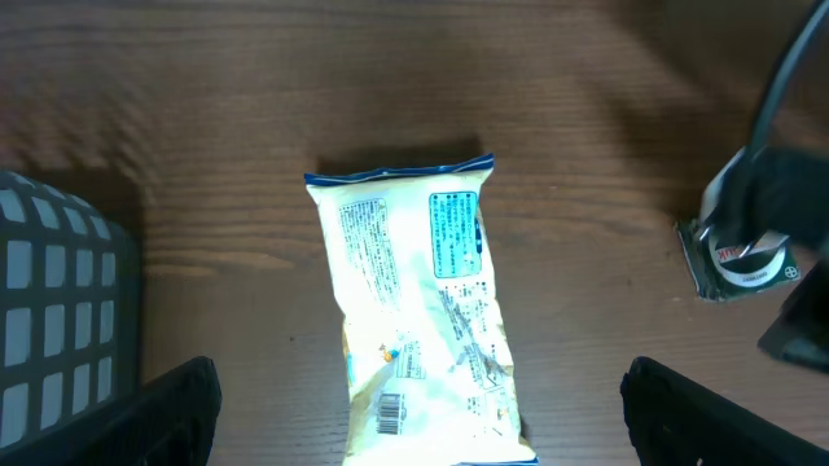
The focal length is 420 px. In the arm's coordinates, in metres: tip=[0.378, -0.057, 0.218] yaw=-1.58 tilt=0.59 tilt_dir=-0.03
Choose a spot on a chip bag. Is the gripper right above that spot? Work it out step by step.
Chip bag: at (409, 260)
Spot straight below the gripper: (411, 322)
Offset right in the picture ≈ -0.001 m
Offset up in the picture ≈ 0.040 m
Picture right, in the arm's axes = (cos(yaw), sin(yaw)) = (cos(-1.58), sin(-1.58)) = (-0.009, -1.000)
Picture up, in the arm's axes = (-sin(yaw), cos(yaw)) = (1.000, -0.009)
Move = offset right × picture right + offset up × picture up = -0.001 × (-0.009, -1.000) + 0.040 × (1.000, -0.009) = (0.040, 0.001) m
Target = tip + move = (0.378, -0.057) + (0.040, 0.001) = (0.418, -0.056) m
Length of the move = √(0.040² + 0.001²) = 0.040 m
Lined up (within 0.02 m)? 0.040 ≥ 0.02, so no
